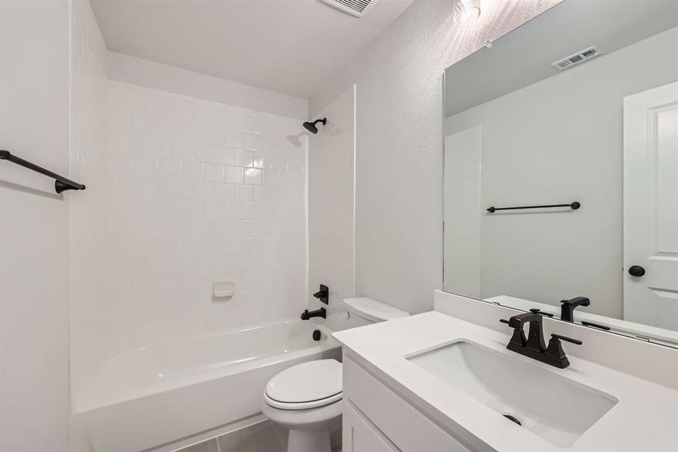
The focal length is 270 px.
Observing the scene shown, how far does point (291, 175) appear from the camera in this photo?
2.51 meters

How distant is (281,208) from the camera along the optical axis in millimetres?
2465

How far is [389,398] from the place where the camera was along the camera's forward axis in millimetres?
705

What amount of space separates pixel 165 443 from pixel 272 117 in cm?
237

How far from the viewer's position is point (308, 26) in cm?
160

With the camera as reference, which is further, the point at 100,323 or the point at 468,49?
the point at 100,323

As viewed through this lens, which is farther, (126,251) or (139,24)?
(126,251)

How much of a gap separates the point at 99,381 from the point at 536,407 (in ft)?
6.64

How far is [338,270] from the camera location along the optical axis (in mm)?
2096

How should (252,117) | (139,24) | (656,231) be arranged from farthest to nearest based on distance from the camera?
(252,117), (139,24), (656,231)

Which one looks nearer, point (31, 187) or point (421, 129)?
point (31, 187)

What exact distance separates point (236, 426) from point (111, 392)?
2.30ft

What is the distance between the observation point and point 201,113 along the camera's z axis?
2137 millimetres

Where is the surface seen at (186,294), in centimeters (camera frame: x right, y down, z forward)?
(-118, 53, 209)

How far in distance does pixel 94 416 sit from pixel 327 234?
166 centimetres

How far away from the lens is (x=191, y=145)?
6.91 feet

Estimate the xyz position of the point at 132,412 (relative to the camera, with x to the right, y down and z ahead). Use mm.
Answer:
(-1041, 937, 1354)

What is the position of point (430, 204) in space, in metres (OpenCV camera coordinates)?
(0.45, -0.11, 1.33)

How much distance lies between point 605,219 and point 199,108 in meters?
2.48

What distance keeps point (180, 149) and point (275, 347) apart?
1.79 metres

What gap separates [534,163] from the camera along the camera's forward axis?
2.99 ft

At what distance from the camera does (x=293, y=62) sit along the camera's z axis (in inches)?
77.5

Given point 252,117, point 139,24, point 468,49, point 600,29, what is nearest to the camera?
point 600,29
